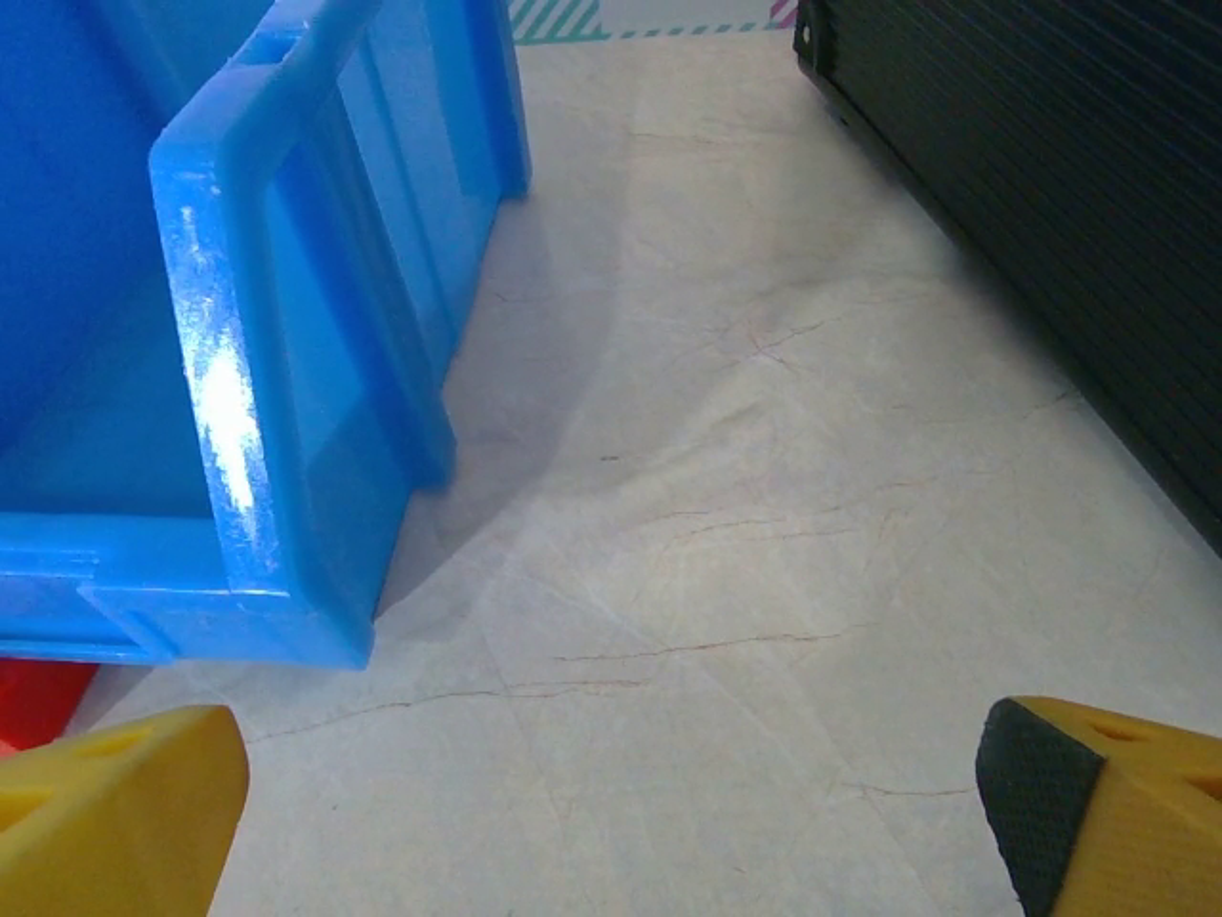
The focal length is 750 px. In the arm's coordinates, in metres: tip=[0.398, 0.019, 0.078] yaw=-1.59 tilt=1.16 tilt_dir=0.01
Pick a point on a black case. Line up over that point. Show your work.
Black case: pixel (1054, 128)
Spot straight below the gripper: (636, 865)
Offset right in the image ≈ 0.107 m
Offset up in the image ≈ 0.141 m
Image right, in the arm's axes = (cos(yaw), sin(yaw)) = (cos(-1.59), sin(-1.59)) = (-0.019, -1.000)
Image up, in the arm's axes = (-sin(yaw), cos(yaw)) = (1.000, -0.019)
Move = offset right × image right + offset up × image up = 0.107 × (-0.019, -1.000) + 0.141 × (1.000, -0.019) = (0.139, -0.110) m
New position = tip + move = (0.398, 0.019) + (0.139, -0.110) = (0.537, -0.091) m
Distance to move = √(0.139² + (-0.110)²) = 0.177 m
Lined up before the move (within 0.02 m)? 0.177 ≥ 0.02, so no
